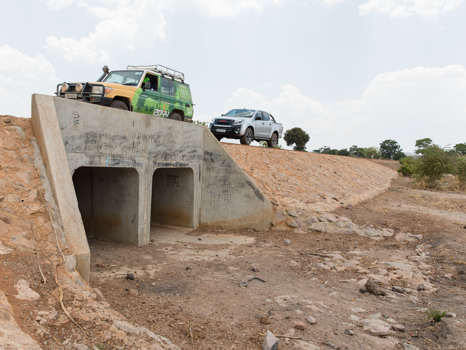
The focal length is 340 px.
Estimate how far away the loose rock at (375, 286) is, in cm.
576.6
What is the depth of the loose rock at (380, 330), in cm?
439.8
